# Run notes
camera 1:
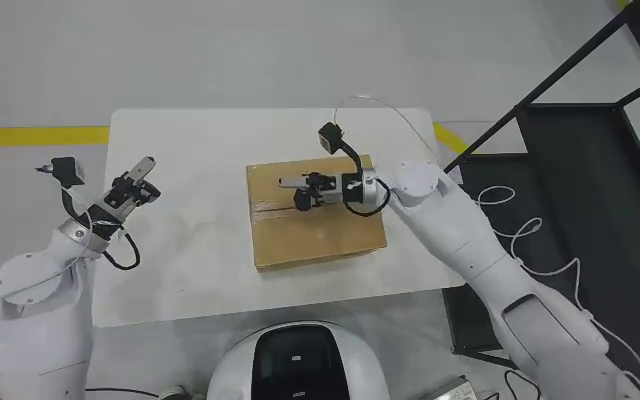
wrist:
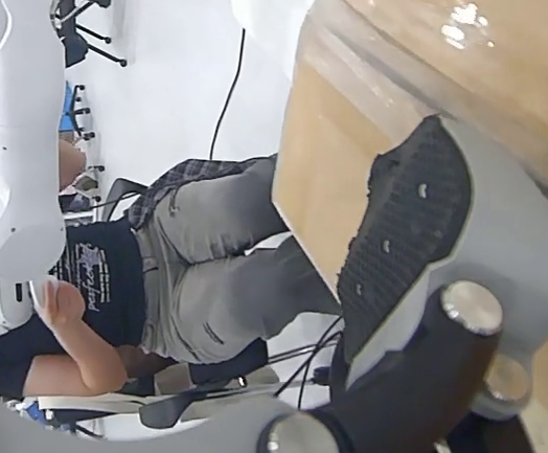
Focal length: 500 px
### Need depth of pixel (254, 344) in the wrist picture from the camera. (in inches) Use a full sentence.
The photo places pixel (254, 344) in the wrist picture at a depth of 45.9in.

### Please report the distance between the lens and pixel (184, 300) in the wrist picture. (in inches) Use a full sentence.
The z-distance from the camera to pixel (184, 300) in the wrist picture is 41.3in.

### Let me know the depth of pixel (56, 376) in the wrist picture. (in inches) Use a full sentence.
Pixel (56, 376) in the wrist picture is at a depth of 37.2in.

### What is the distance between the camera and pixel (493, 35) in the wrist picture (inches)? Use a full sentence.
In camera coordinates, pixel (493, 35) in the wrist picture has a depth of 5.6in.

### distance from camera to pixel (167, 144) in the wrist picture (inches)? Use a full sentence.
The camera depth at pixel (167, 144) in the wrist picture is 106.4in.

